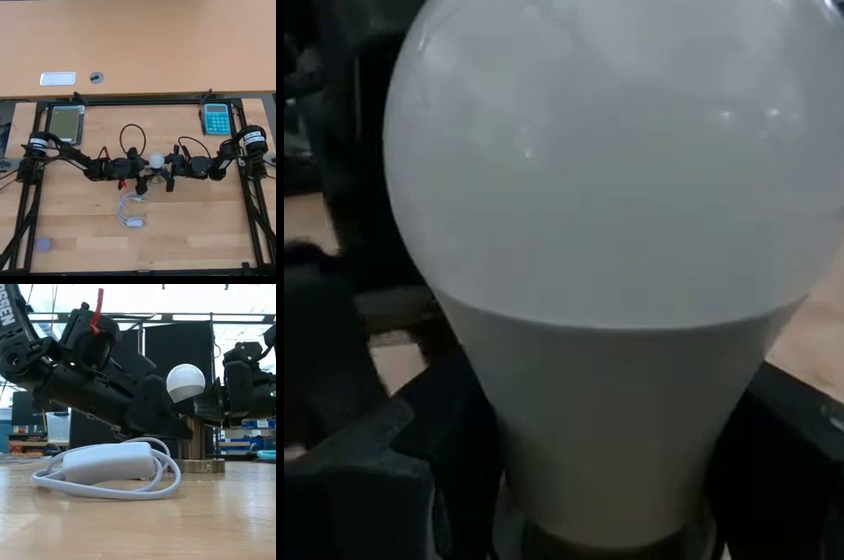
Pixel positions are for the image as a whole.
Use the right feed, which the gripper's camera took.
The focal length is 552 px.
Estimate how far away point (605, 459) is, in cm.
7.1
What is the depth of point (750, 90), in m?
0.055
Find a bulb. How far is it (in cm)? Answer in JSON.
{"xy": [625, 205], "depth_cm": 5.6}
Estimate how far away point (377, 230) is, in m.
0.139
